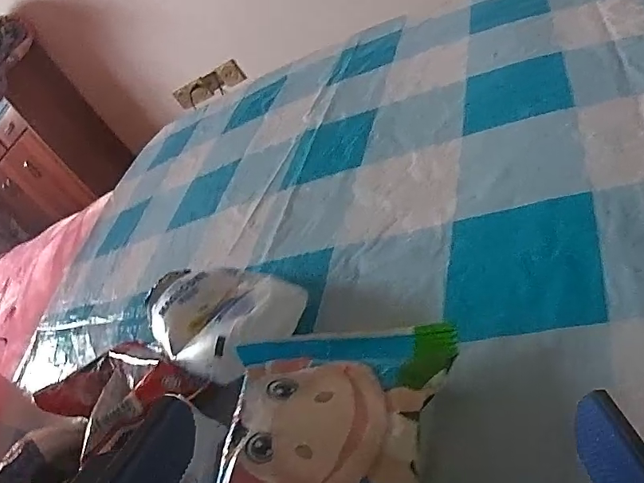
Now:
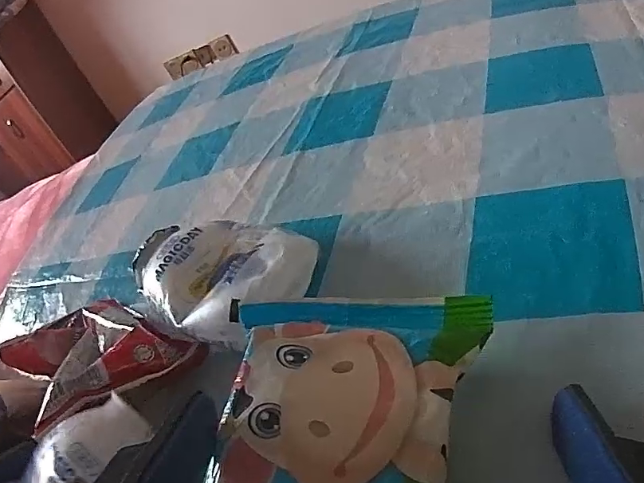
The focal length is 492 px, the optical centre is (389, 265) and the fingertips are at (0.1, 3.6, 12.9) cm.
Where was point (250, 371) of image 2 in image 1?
[246, 405]
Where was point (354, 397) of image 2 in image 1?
[333, 422]
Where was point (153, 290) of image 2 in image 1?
[159, 329]
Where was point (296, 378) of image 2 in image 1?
[284, 409]
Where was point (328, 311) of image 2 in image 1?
[313, 346]
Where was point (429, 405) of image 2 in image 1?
[397, 426]
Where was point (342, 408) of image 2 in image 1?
[323, 432]
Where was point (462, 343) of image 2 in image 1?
[428, 369]
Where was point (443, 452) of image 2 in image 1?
[412, 467]
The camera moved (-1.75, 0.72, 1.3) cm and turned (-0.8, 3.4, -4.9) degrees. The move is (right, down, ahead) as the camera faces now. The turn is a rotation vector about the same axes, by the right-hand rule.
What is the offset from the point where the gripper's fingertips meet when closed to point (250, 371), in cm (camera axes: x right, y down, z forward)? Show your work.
Match in image 1: (246, 405)
Lens distortion: too large to triangulate
Depth ≈ 12.5 cm
Right of the camera ≈ -3.7 cm
Down from the camera ≈ 2.8 cm
From the fingertips = (right, down, depth) - fingertips = (-3.7, 2.8, 12.5) - (0.1, 3.6, 12.9) = (-3.8, -0.8, -0.4) cm
Would the fingertips close on that exact spot? maybe
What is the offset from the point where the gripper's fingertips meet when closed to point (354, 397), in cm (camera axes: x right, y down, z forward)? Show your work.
Match in image 1: (333, 422)
Lens distortion: small
Without the rotation = (333, 422) rotated by (0.8, -3.4, 4.9) degrees = (290, 409)
Parallax in x = 290 - 354 = -64 px
Pixels from centre = 290 - 389 = -99 px
Depth = (focal length · move right - pixels from centre · move ahead) / parallax = (492 · (-1.75) - (-99) · 1.3) / (-64) = (-861 - (-128.7)) / (-64) = -732.3 / (-64) = 11.4 cm
Right of the camera = (x - centre x) · depth / focal length = (354 - 389) · 11.4 / 492 = -0.8 cm
Down from the camera = (y - centre y) · depth / focal length = (397 - 265) · 11.4 / 492 = 3.1 cm
From the fingertips = (right, down, depth) - fingertips = (-0.8, 3.1, 11.4) - (0.1, 3.6, 12.9) = (-0.9, -0.5, -1.5) cm
Would the fingertips close on that exact spot? yes
